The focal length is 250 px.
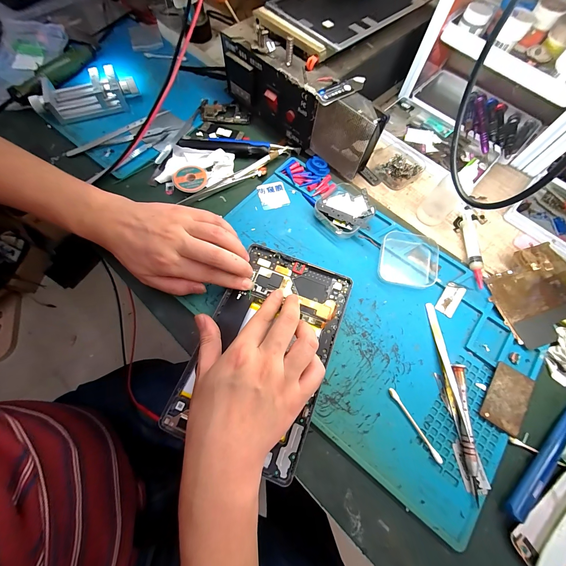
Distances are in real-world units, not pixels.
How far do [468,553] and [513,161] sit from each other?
47.1 centimetres

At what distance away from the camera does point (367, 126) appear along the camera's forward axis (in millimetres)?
281

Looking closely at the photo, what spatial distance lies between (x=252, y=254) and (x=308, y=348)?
0.453ft

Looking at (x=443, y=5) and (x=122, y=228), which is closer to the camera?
(x=122, y=228)

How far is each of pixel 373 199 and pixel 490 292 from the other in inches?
7.09

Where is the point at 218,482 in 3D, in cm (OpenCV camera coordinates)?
(-4.4, 13.7, 17.3)

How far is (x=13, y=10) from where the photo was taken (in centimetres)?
43.3

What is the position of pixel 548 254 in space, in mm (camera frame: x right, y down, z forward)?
(318, -34, 302)

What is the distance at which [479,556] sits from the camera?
0.685ft

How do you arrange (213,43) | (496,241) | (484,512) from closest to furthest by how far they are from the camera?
(484,512) → (496,241) → (213,43)

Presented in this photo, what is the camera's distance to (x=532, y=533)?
213 millimetres

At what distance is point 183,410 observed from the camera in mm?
235

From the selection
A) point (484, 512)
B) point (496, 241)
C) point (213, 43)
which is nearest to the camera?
point (484, 512)

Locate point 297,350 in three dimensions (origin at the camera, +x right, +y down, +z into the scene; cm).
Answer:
(1.3, 5.8, 21.3)

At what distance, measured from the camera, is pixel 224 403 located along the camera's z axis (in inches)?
7.57

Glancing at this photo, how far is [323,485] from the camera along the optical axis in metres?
0.22

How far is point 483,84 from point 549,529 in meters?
0.57

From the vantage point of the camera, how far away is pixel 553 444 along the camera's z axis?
0.775 feet

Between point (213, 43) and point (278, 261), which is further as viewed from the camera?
point (213, 43)

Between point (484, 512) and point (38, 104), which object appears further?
point (38, 104)

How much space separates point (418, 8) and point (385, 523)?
0.58m

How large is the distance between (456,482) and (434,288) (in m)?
0.19

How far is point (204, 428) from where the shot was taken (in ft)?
0.61
